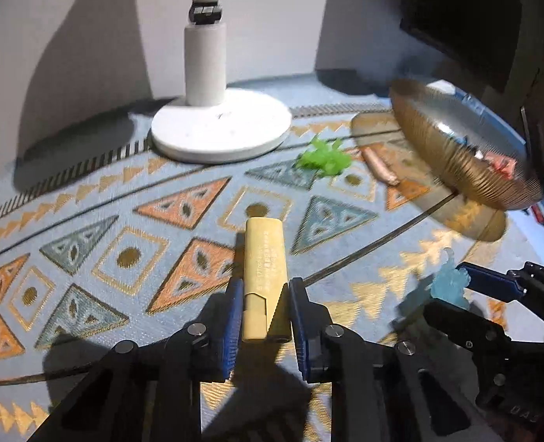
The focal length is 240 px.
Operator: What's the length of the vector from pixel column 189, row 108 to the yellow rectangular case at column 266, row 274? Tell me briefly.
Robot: ~22.0 cm
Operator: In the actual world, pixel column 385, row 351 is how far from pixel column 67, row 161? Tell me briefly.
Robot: Straight line: 33.2 cm.
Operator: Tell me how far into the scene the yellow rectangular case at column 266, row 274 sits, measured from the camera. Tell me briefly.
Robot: Around 12.3 cm.
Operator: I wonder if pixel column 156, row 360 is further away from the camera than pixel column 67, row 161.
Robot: No
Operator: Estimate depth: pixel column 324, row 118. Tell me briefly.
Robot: It's 29.3 cm away.
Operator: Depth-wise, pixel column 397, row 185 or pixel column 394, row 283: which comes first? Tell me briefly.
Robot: I'd say pixel column 394, row 283.
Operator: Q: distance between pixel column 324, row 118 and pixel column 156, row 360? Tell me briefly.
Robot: About 31.2 cm apart.
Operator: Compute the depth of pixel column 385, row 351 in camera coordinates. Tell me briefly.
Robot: The camera is 6.9 cm from pixel column 385, row 351.
